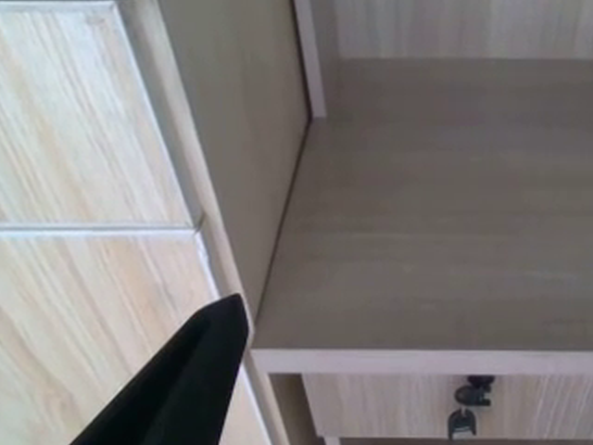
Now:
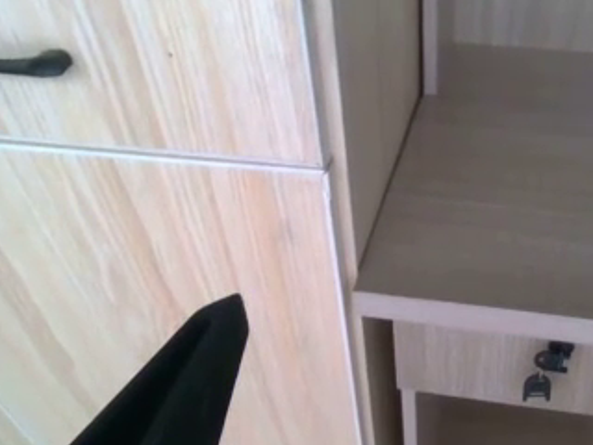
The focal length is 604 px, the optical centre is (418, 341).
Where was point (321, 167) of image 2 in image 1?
[191, 226]
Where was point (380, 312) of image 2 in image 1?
[286, 367]
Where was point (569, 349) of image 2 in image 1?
[489, 382]
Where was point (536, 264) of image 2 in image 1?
[446, 295]
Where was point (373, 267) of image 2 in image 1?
[271, 321]
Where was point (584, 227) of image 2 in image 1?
[492, 248]
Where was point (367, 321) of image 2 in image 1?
[274, 377]
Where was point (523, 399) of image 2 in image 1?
[449, 434]
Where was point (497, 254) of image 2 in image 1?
[404, 289]
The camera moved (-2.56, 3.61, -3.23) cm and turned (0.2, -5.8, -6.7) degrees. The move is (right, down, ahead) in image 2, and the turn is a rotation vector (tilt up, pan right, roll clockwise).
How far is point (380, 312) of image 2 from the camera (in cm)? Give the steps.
Same point in image 1: (286, 367)
Lens distortion: small
With the camera's turn undone = (286, 367) rotated by (-0.2, 5.8, 6.7) degrees = (347, 357)
Shift in y = 357 - 312 = 45 px
Pixels from centre = 357 - 341 = 16 px
Depth = (focal length · move down - pixels from centre · move ahead) / shift = (604 · 3.61 - 16 · (-3.23)) / 45 = (2180.44 - (-51.68)) / 45 = 2232.12 / 45 = 49.6 cm
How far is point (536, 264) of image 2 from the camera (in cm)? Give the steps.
Same point in image 1: (446, 295)
Lens distortion: small
With the camera's turn undone = (446, 295) rotated by (-0.2, 5.8, 6.7) degrees = (513, 304)
Shift in y = 304 - 264 = 40 px
Pixels from centre = 304 - 341 = -37 px
Depth = (focal length · move down - pixels from centre · move ahead) / shift = (604 · 3.61 - (-37) · (-3.23)) / 40 = (2180.44 - 119.51) / 40 = 2060.93 / 40 = 51.5 cm
